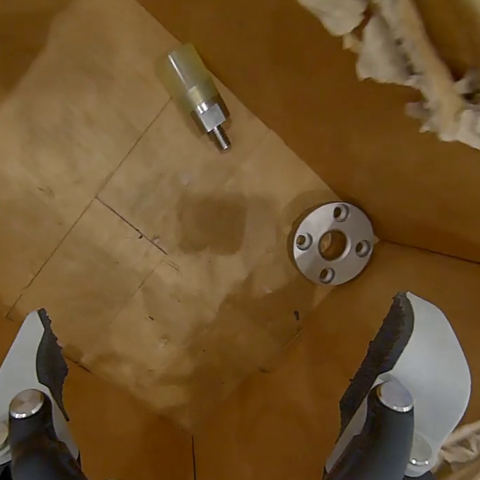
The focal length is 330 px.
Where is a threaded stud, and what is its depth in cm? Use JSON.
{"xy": [197, 96], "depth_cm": 19.3}
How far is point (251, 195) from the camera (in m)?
0.236
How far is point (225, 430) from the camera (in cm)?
26.0
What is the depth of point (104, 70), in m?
0.210
